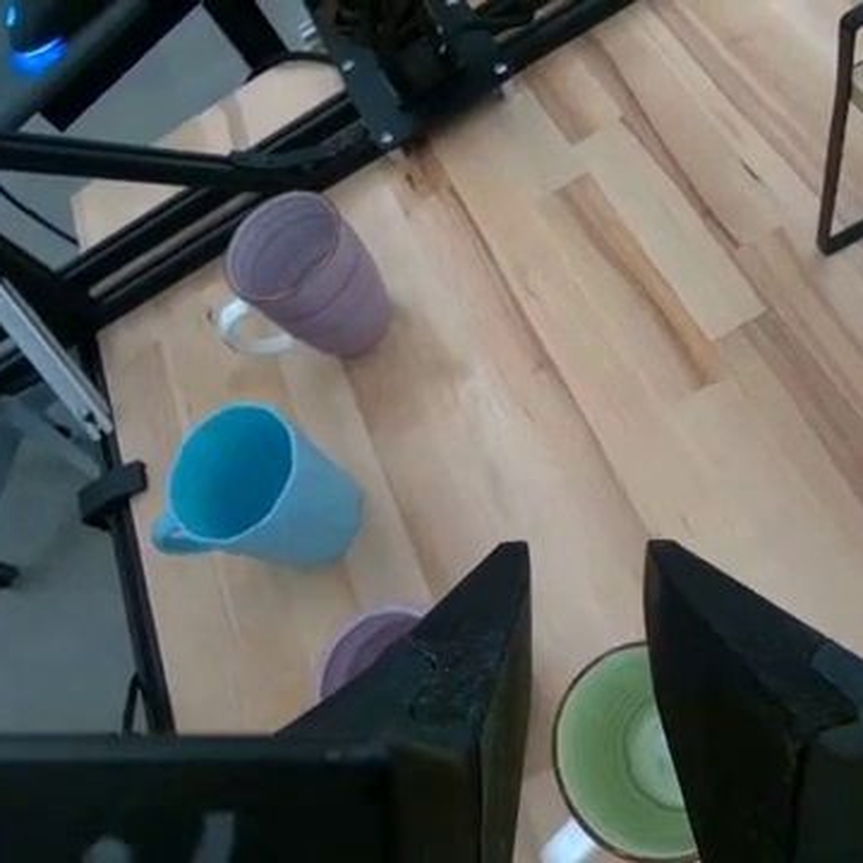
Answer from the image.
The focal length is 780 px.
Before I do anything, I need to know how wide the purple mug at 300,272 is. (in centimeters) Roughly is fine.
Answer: 10 cm
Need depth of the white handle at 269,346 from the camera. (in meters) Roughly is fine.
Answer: 0.56 m
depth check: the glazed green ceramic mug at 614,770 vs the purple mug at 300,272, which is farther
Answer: The purple mug
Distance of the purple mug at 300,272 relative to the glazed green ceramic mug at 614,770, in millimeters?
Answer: 367 mm
